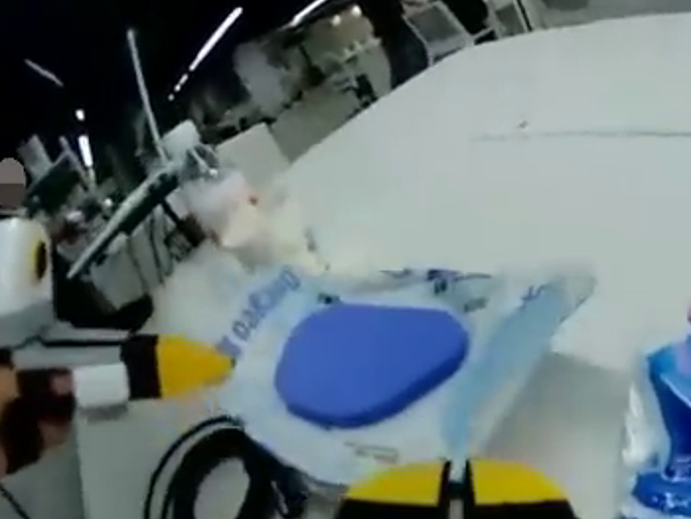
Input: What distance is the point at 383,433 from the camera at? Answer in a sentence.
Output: The z-distance from the camera to the point at 383,433 is 149 mm.
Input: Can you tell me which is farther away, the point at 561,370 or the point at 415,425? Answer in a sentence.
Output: Of the pair the point at 561,370 and the point at 415,425, the one farther out is the point at 561,370.
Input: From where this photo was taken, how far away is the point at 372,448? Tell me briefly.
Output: The point at 372,448 sits 144 mm from the camera.
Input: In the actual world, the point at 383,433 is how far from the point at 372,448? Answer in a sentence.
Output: The Euclidean distance from the point at 383,433 to the point at 372,448 measures 8 mm.
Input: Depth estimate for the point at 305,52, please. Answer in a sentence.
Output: From where the picture was taken, the point at 305,52 is about 4926 mm away.
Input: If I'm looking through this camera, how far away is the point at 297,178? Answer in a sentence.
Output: The distance from the camera to the point at 297,178 comes out to 710 mm.
